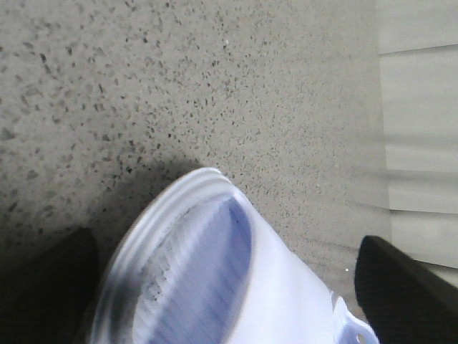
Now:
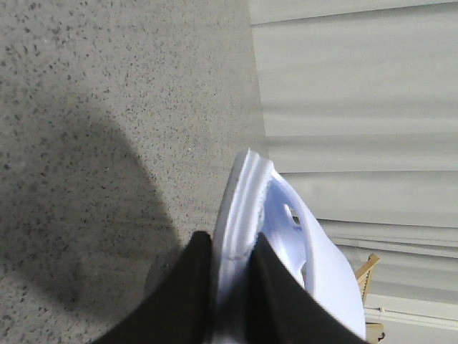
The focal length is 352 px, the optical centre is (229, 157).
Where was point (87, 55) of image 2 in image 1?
[247, 101]
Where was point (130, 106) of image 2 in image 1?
[274, 145]
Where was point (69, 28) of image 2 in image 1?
[236, 79]
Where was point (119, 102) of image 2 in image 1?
[266, 142]
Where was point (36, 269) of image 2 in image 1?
hidden
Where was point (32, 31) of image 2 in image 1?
[211, 85]
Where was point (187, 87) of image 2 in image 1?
[319, 124]
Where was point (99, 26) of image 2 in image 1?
[257, 74]
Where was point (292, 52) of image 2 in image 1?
[425, 82]
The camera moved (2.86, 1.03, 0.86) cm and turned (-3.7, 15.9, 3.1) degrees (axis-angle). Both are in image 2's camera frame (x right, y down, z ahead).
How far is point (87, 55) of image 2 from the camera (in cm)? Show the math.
In image 1: (247, 101)
Lens distortion: small
Without the rotation = (247, 101) rotated by (3.7, -15.9, -3.1) degrees = (144, 77)
Shift in x = 144 - 87 = 57 px
Pixels from centre = 144 - 229 = -85 px
Depth = (focal length · move right - pixels from centre · move ahead) / shift = (352 · 2.86 - (-85) · 0.86) / 57 = (1006.72 - (-73.1)) / 57 = 1079.82 / 57 = 18.9 cm
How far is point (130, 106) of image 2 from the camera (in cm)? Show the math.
In image 1: (274, 145)
Lens distortion: small
Without the rotation = (274, 145) rotated by (3.7, -15.9, -3.1) degrees = (174, 122)
Shift in x = 174 - 130 = 44 px
Pixels from centre = 174 - 229 = -55 px
Depth = (focal length · move right - pixels from centre · move ahead) / shift = (352 · 2.86 - (-55) · 0.86) / 44 = (1006.72 - (-47.3)) / 44 = 1054.02 / 44 = 24.0 cm
